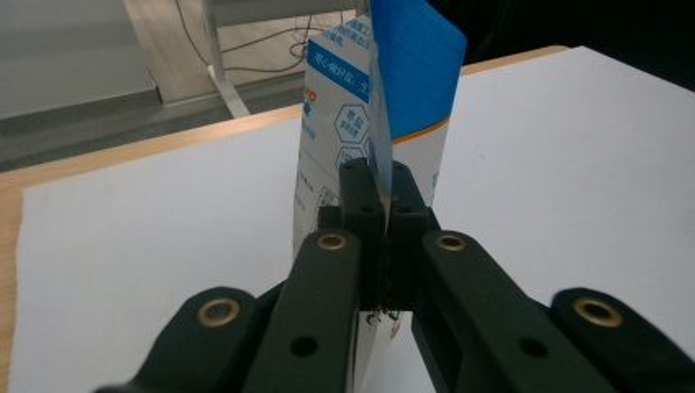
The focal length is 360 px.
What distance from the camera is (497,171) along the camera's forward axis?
31.8 cm

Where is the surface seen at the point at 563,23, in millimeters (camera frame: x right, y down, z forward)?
(811, -652, 1325)

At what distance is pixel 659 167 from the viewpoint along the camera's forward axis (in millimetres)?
339

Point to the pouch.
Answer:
[386, 105]

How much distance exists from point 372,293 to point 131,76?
1.586 metres

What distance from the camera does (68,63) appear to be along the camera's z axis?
1.223 meters

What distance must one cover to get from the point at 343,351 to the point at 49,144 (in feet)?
5.346

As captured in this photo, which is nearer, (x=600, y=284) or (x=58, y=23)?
(x=600, y=284)

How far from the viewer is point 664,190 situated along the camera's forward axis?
1.032 feet

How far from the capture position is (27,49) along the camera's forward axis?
1.146 metres

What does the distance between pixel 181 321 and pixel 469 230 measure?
24.1 cm

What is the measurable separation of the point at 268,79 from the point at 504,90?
145.4 cm

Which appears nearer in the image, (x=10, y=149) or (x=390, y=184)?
(x=390, y=184)

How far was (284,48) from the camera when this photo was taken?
1.947 meters

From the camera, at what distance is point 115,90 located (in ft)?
4.435

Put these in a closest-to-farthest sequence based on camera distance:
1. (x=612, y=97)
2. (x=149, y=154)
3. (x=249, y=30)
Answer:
(x=149, y=154)
(x=612, y=97)
(x=249, y=30)

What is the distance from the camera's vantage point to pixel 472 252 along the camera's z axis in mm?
74

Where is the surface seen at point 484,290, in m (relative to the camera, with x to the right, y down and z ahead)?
(0.024, 0.017, 0.062)
